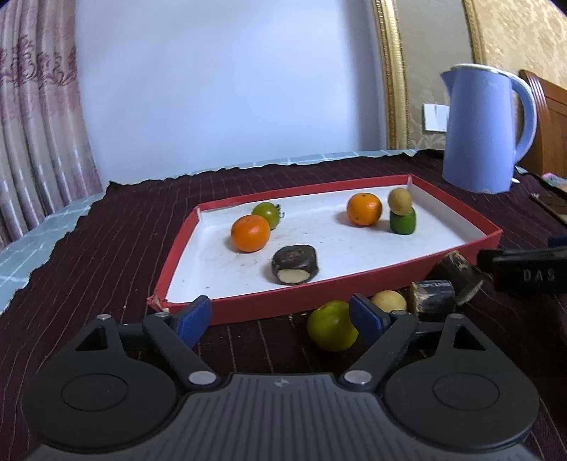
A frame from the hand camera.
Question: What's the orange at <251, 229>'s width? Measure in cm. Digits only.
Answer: 4.1

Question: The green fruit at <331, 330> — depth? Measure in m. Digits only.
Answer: 0.152

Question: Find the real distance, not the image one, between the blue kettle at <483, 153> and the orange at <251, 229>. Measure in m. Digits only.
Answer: 0.404

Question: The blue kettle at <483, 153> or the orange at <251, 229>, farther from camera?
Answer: blue kettle

